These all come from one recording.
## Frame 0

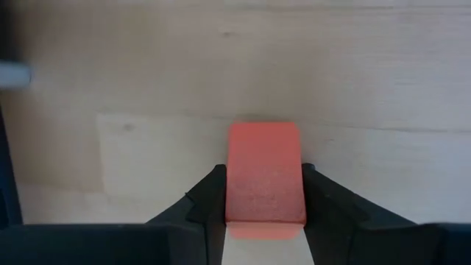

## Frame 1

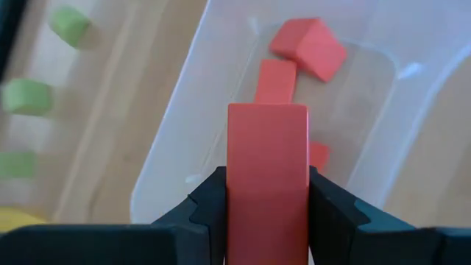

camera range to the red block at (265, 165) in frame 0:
91 mm.
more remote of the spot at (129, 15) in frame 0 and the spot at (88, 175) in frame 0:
The spot at (88, 175) in frame 0.
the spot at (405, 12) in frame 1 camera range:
189 mm.
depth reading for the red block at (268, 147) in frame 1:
82 mm.
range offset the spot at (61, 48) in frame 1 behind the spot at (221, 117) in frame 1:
57 mm.
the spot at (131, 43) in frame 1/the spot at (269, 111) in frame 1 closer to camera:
The spot at (269, 111) in frame 1.
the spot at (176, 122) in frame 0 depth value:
112 mm.
